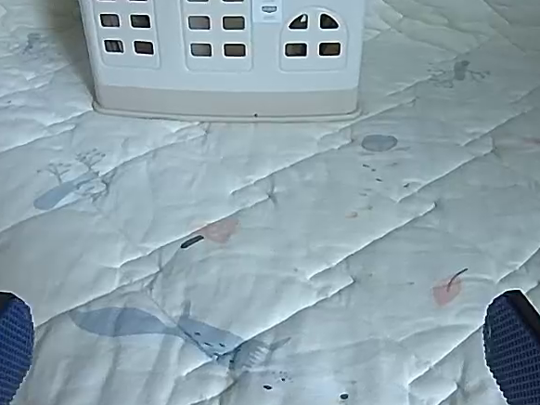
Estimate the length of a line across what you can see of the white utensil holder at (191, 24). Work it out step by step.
True size ≈ 18.8 cm
Edges: (81, 9), (365, 5)
Apparent size = √((365 − 81)² + (9 − 5)²) = 284 px
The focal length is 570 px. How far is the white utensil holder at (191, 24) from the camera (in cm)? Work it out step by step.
Depth = focal length × true size ÷ apparent size = 570 × 18.8 ÷ 284 = 37.7 cm
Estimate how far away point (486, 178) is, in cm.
33.6
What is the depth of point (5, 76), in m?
0.457
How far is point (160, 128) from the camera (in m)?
0.389
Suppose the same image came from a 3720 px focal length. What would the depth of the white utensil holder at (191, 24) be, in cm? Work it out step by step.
Depth = focal length × true size ÷ apparent size = 3720 × 18.8 ÷ 284 = 246.3 cm
